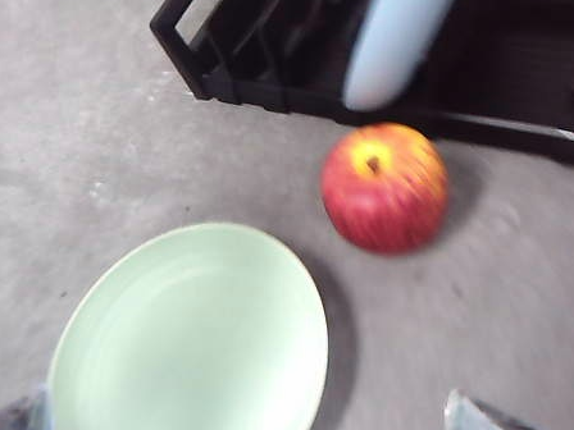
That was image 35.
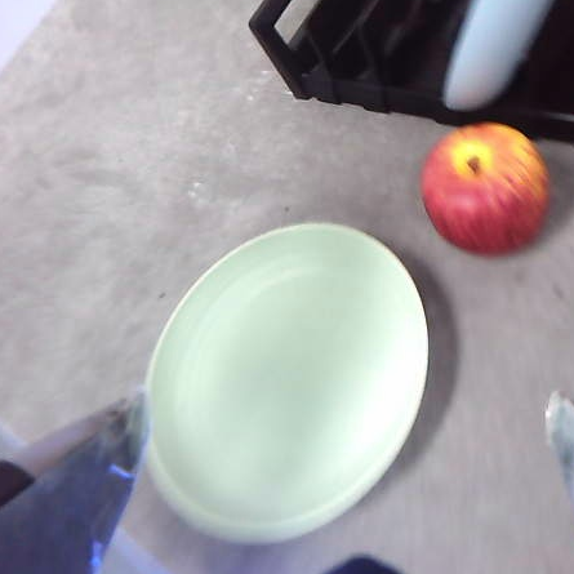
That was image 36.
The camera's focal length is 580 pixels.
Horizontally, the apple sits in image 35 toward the right.
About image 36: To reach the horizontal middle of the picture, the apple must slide left.
